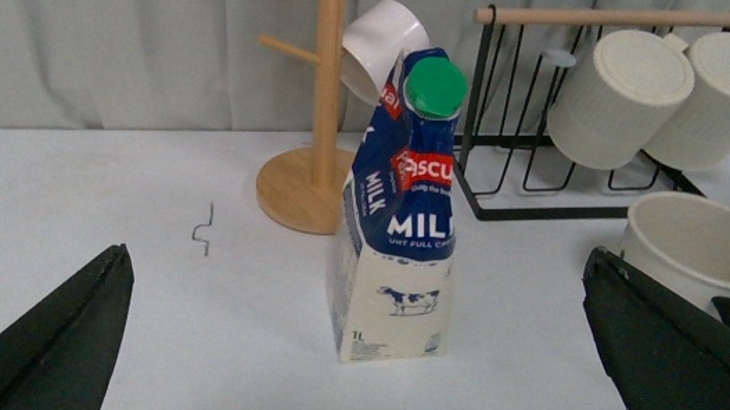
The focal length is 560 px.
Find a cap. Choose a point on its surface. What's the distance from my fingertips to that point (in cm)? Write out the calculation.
Where the fingertips would meet: pixel (346, 251), depth ≈ 10.2 cm
Cap: pixel (438, 83), depth ≈ 27.9 cm
Ahead = object depth - fingertip depth = 27.9 - 10.2 = 17.7 cm
Right of the fingertips ≈ 6.2 cm
Down from the fingertips ≈ -4.7 cm
Distance = sqrt(ahead^2 + right^2 + down^2) = sqrt(17.7^2 + 6.2^2 + (-4.7)^2) = 19.3 cm
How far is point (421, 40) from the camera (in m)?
0.473
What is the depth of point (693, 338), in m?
0.075
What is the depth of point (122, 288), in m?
0.095
